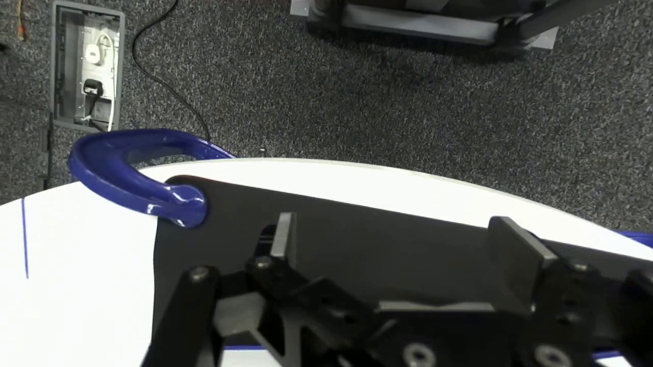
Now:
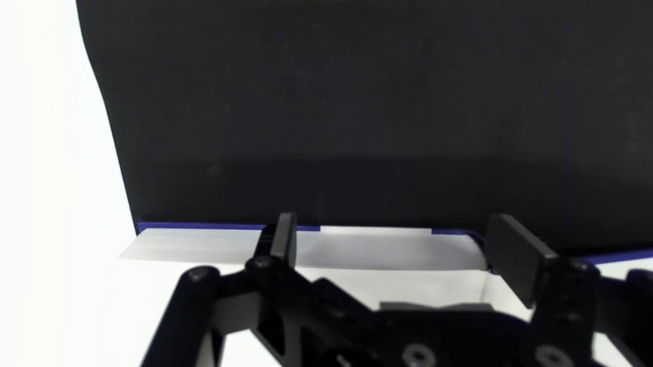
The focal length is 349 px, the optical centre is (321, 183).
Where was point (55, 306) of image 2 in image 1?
out of view
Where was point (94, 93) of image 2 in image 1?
[147, 281]
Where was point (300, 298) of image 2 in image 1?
on the gripper
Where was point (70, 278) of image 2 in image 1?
out of view
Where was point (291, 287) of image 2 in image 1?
on the gripper
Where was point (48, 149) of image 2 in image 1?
[103, 308]
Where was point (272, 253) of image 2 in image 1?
on the gripper
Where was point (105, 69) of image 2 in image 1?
[160, 269]
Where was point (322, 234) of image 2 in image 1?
out of view
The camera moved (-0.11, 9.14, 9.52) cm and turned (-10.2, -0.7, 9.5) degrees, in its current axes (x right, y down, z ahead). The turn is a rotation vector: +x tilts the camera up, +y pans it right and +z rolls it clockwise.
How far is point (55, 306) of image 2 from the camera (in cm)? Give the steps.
Match in image 1: out of view, so can't triangulate
Depth by eye ~ 23.4 cm
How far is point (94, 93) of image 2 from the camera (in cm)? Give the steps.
Match in image 1: (147, 281)
Lens distortion: small
Corrected for the turn = (147, 281) rotated by (10.2, 0.7, -9.5) degrees = (172, 242)
Disparity in y = 242 - 93 = 149 px
Pixels from centre = 242 - 183 = 59 px
Depth = (focal length * move down - pixels from centre * move ahead) / disparity = (349 * 9.14 - 59 * 9.52) / 149 = (3189.86 - 561.68) / 149 = 2628.18 / 149 = 17.6 cm
